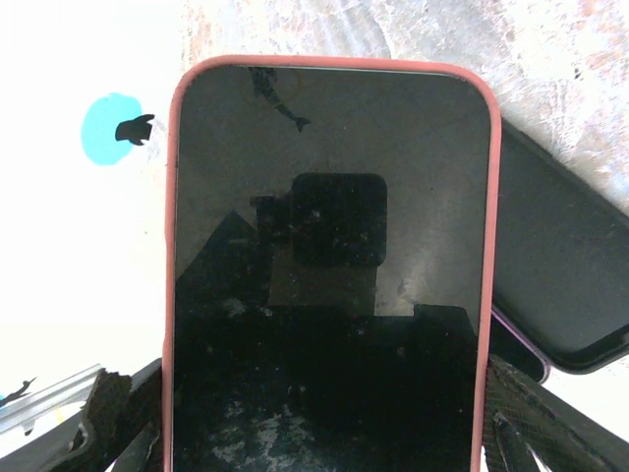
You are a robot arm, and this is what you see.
* **the phone @ (329, 276) z-depth (cm):** 8.3
* **depth order the spot at pixel (208, 47) vs the spot at pixel (177, 228) - farther:** spot at pixel (208, 47)
* **sensor-to-spot at pixel (578, 219) distance (cm):** 17.2
* **the spot at pixel (503, 158) distance to camera (cm):** 18.6
* **depth to the spot at pixel (68, 56) (cm):** 30.7
* **depth to the spot at pixel (185, 401) (cm):** 8.4
